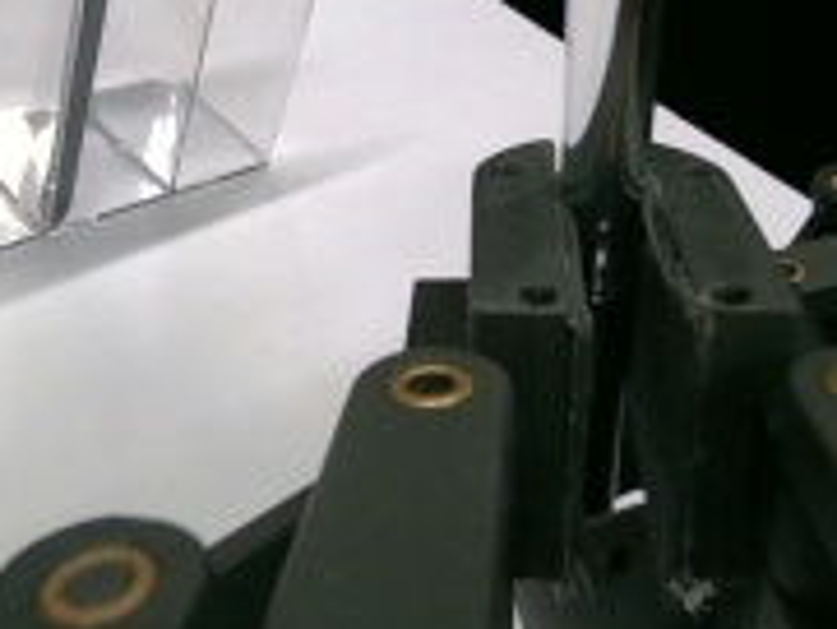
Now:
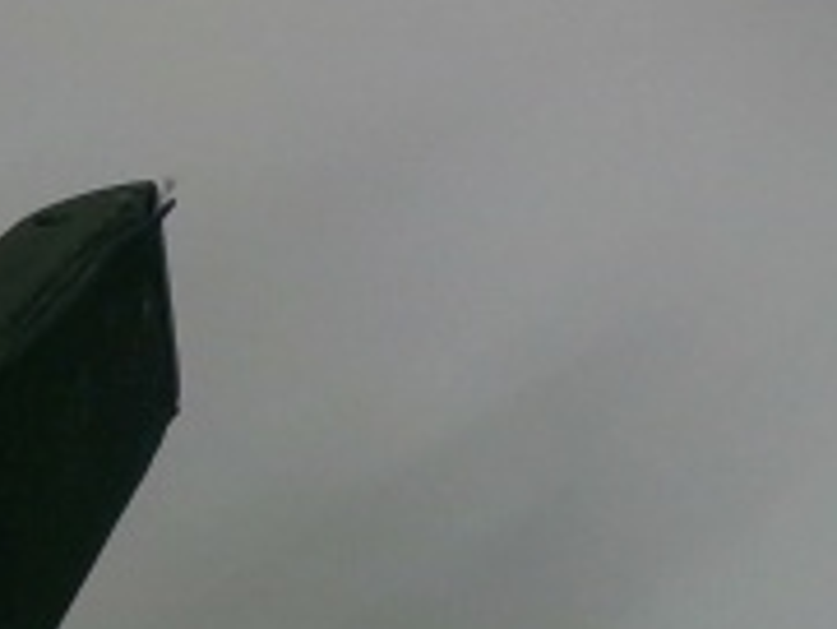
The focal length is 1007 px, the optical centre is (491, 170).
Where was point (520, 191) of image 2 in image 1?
out of view
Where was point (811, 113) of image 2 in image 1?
out of view
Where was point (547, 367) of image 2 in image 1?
out of view
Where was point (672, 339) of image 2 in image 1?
out of view
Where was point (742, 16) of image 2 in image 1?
out of view
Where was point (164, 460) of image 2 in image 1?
out of view
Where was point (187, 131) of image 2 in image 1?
out of view
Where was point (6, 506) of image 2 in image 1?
on the gripper
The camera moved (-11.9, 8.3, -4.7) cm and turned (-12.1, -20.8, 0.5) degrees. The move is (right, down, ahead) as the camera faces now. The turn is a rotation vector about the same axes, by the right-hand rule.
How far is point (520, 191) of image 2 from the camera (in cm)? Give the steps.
Match in image 1: out of view, so can't triangulate
Estimated depth ≈ 21.4 cm
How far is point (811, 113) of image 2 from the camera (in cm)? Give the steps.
Match in image 1: out of view, so can't triangulate
Estimated depth ≈ 24.0 cm
